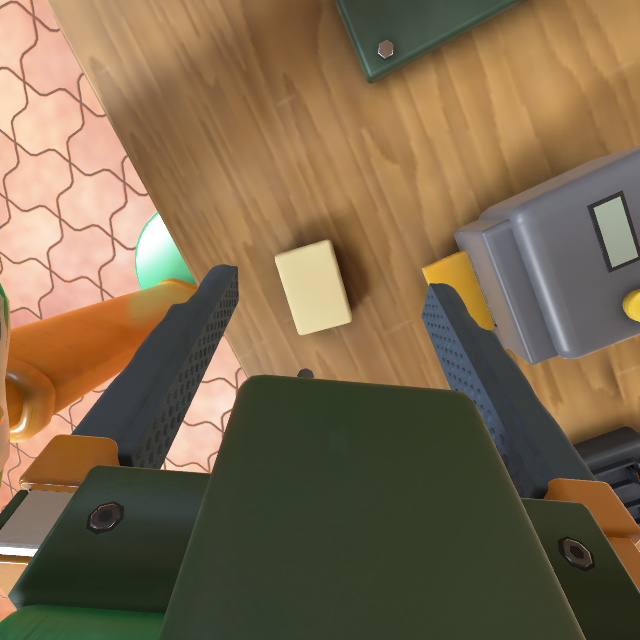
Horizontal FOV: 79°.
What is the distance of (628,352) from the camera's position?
15.11 inches

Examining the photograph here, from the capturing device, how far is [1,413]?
0.185 m

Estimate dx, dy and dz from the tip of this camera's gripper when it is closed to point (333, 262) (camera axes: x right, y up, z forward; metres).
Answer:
(0.007, 0.040, 0.183)

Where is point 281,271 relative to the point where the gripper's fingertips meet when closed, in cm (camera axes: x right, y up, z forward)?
(-4.1, 3.2, 18.8)

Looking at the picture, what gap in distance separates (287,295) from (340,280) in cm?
5.1

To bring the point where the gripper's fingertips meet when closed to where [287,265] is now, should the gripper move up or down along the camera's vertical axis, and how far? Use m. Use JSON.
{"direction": "up", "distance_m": 0.038}

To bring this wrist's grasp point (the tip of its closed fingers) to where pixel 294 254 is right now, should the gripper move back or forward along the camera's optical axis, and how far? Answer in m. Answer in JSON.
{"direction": "forward", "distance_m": 0.183}

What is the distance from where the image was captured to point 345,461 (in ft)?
0.129

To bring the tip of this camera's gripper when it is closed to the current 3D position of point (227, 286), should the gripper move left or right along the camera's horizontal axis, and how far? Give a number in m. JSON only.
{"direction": "left", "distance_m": 0.041}

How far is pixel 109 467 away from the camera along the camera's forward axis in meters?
0.062

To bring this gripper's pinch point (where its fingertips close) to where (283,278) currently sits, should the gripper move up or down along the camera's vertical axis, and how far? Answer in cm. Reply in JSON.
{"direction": "up", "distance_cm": 2.6}

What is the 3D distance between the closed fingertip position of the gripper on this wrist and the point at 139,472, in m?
0.118

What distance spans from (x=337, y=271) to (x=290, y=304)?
2.11 inches

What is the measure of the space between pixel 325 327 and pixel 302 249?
76 mm

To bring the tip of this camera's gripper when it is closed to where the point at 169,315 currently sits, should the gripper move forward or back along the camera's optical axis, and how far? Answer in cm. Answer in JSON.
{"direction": "back", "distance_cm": 4.5}

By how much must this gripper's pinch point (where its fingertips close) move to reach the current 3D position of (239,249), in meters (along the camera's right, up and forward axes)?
(-0.085, 0.058, 0.215)

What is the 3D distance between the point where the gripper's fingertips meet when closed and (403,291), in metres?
0.229

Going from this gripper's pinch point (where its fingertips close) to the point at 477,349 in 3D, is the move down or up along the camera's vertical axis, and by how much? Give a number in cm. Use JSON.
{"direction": "down", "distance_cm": 2.1}

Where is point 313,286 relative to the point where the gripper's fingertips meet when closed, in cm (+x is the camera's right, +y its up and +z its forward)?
(-1.1, 1.9, 18.9)

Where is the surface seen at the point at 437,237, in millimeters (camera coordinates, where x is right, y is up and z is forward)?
(112, 79, 369)
